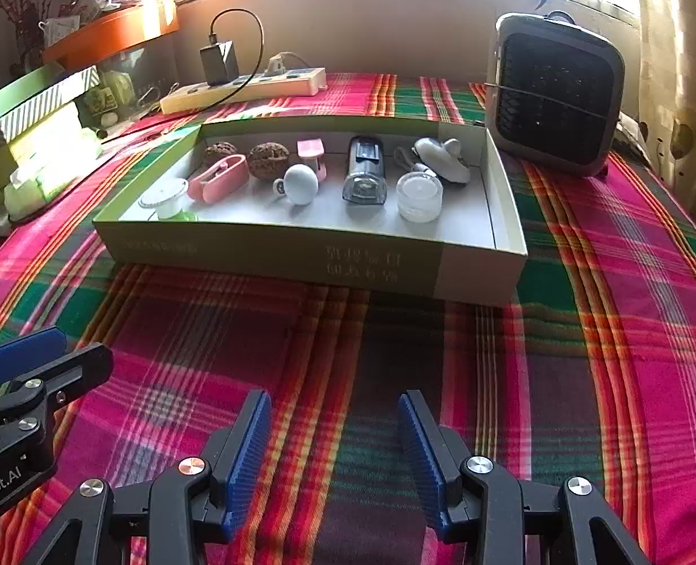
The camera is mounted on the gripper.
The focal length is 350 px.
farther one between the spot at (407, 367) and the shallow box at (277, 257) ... shallow box at (277, 257)
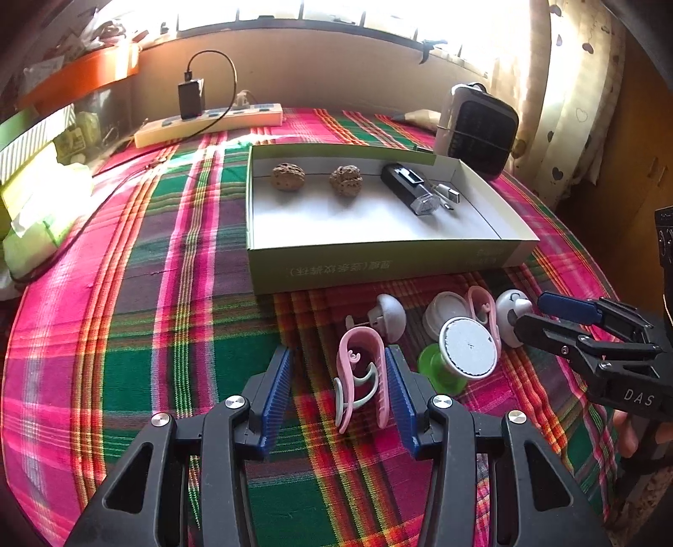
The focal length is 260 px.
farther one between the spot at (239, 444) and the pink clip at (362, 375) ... pink clip at (362, 375)
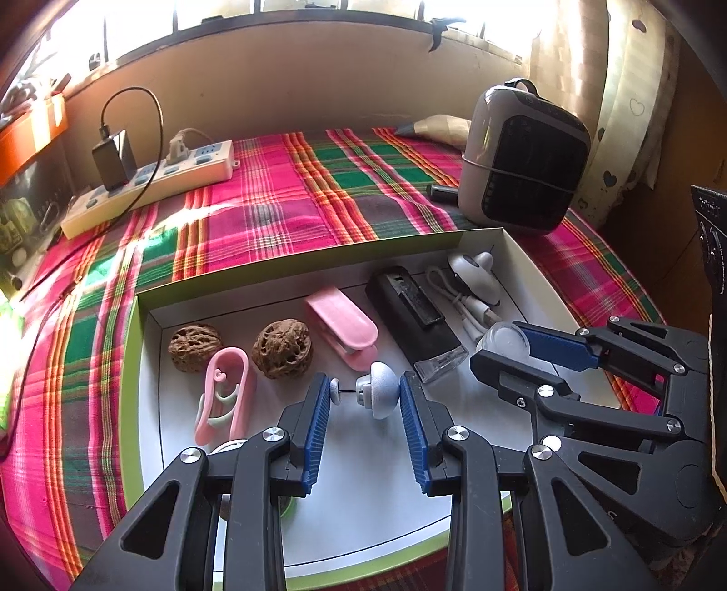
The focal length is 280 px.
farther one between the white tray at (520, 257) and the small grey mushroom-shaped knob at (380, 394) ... white tray
